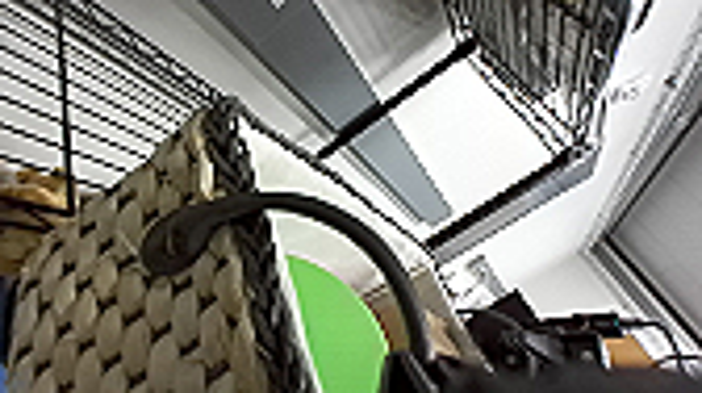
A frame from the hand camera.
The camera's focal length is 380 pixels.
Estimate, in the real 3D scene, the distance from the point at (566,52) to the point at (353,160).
That's roughly 0.625 metres.
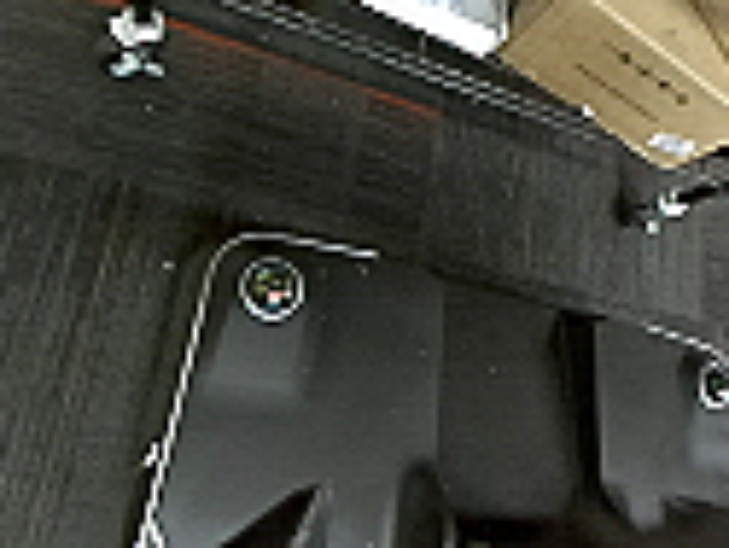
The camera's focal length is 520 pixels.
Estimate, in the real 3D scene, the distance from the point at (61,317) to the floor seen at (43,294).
That's roughly 0.034 metres.
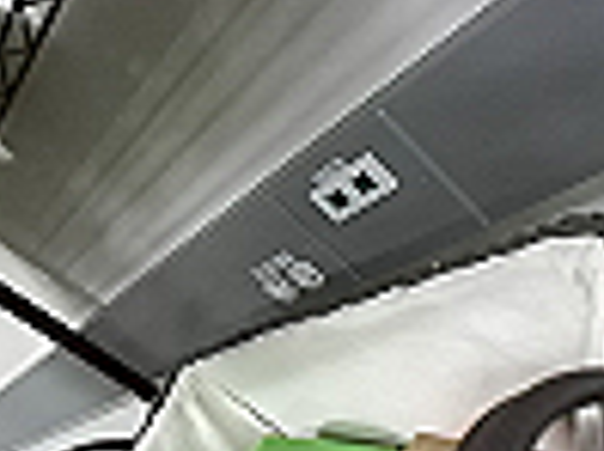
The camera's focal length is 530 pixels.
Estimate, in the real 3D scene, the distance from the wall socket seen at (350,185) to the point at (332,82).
That's roughly 0.076 metres.
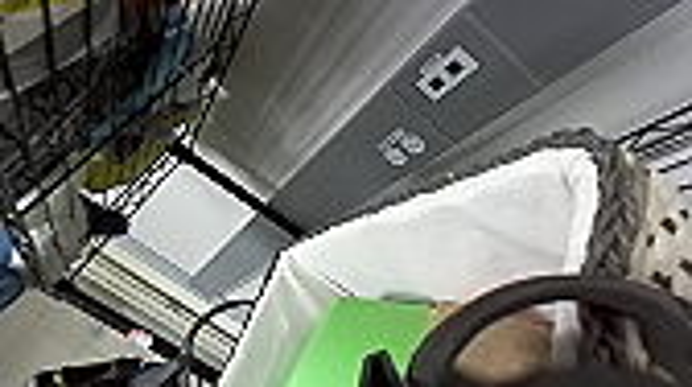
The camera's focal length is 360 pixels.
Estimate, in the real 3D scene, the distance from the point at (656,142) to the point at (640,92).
That's roughly 0.064 metres.
